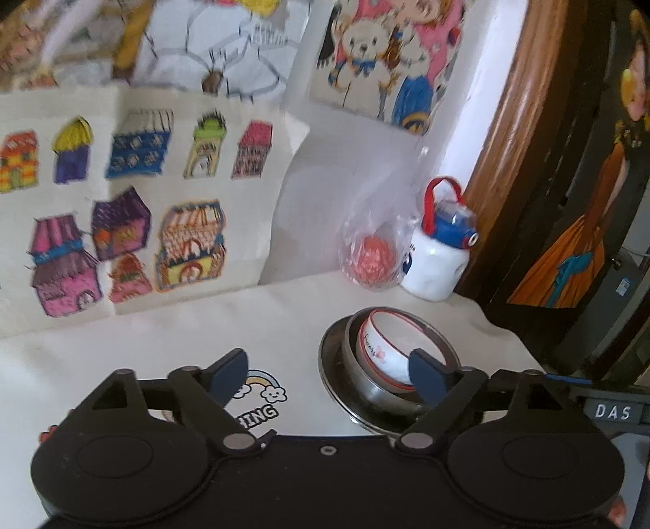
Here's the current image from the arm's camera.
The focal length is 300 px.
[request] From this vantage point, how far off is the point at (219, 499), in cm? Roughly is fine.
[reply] ~4 cm
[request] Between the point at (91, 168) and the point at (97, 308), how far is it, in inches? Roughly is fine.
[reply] ~6 in
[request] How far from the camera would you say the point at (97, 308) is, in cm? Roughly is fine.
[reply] ~25 cm
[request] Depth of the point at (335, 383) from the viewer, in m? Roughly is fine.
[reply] ~0.26 m
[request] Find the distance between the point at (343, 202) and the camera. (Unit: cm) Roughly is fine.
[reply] ~42 cm
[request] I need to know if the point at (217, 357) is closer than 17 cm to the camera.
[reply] no
